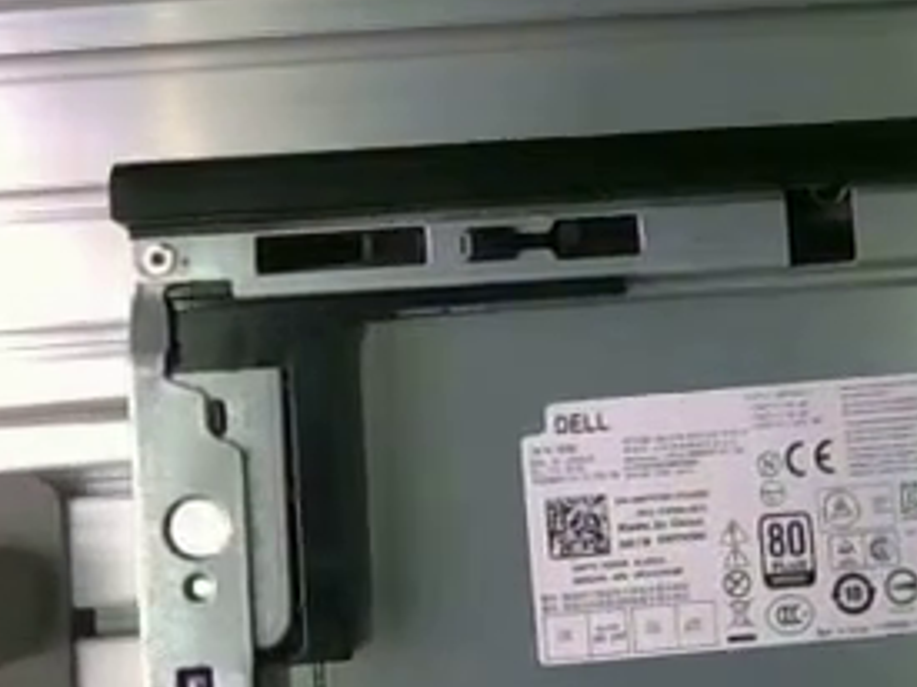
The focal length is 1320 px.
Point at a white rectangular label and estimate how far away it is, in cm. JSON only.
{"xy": [768, 515], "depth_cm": 21.7}
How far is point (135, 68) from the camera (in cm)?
37.7
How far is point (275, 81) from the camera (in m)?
0.378
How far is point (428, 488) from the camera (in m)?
0.215
